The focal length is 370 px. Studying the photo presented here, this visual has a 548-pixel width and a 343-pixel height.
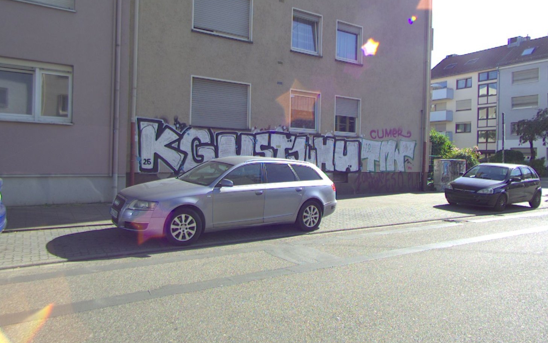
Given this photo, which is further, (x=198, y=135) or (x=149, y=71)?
(x=198, y=135)

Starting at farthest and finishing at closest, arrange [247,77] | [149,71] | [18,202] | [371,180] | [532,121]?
[532,121], [371,180], [247,77], [149,71], [18,202]

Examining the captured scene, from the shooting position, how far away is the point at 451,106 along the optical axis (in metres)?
50.8

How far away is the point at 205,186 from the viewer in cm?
646

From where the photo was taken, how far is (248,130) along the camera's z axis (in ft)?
39.6

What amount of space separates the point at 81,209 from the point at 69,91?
305 cm

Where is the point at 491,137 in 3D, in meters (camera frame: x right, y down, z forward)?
(27.69, -4.30, 49.85)

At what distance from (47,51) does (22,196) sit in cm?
346

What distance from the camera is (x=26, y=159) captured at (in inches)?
333

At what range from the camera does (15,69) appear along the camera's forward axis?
28.0ft

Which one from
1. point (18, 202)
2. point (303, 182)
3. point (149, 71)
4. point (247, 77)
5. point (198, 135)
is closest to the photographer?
point (303, 182)

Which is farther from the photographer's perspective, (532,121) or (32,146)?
(532,121)

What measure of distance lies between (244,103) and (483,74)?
156 feet

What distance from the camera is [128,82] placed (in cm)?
976

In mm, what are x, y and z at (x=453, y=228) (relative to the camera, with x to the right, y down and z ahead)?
(3951, 1192, 8672)

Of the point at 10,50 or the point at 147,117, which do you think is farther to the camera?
the point at 147,117

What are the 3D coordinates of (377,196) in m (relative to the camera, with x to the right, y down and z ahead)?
(3.65, 0.83, 13.67)

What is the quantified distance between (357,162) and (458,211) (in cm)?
448

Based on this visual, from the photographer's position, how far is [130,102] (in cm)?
971

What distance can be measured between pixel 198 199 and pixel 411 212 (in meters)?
6.51

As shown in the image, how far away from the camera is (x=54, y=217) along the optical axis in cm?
737

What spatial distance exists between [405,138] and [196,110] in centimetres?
981

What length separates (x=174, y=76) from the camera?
10512 mm
